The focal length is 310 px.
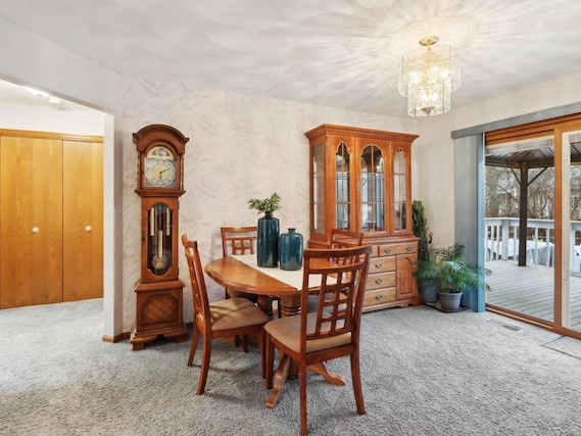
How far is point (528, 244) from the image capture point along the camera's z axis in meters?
5.78

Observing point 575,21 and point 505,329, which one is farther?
point 505,329

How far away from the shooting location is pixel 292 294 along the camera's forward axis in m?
1.77

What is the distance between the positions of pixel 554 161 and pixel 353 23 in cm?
254

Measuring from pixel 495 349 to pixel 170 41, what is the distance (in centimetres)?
361

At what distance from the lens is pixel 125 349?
2658 millimetres

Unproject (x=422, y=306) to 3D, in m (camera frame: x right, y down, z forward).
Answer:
(1.63, 1.10, 3.82)

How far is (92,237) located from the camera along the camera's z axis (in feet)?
13.3

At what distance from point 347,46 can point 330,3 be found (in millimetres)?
542

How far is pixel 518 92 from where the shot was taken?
3247 millimetres

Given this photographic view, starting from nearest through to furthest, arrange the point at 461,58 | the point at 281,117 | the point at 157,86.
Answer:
the point at 461,58
the point at 157,86
the point at 281,117

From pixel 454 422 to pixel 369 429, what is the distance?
1.62ft

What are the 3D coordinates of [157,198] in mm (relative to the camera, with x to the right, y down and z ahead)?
(-1176, -172, 2770)

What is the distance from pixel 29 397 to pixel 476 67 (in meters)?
4.18

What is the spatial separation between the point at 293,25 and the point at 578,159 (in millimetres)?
2997

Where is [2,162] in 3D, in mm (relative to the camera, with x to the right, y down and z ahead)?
(-3368, -645, 3677)

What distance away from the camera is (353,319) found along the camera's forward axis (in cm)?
179

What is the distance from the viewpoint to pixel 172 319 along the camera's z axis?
109 inches

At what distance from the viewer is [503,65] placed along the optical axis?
2.67 metres

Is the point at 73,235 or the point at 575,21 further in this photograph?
the point at 73,235

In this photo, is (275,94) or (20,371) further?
(275,94)

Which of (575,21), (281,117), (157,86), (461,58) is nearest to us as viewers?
(575,21)

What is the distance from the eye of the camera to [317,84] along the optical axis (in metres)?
3.12
